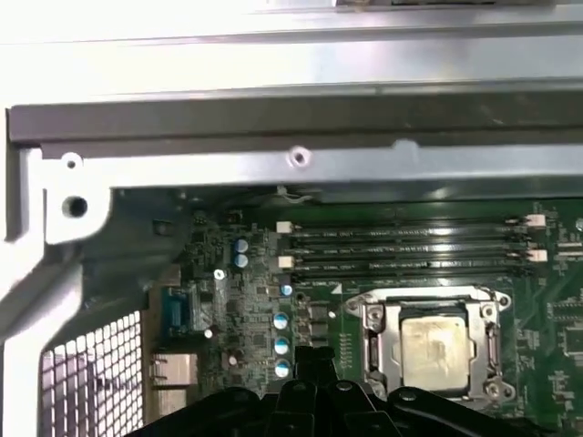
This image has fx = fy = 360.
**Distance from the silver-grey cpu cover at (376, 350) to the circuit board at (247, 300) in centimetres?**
around 8.4cm

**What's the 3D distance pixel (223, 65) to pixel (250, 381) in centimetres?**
around 21.5cm

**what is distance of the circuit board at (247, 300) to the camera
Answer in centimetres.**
around 22.4cm

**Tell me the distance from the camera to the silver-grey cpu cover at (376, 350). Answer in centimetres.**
around 21.7cm

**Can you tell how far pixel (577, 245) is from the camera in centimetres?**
around 22.4cm

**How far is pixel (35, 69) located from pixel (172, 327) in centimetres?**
around 20.5cm

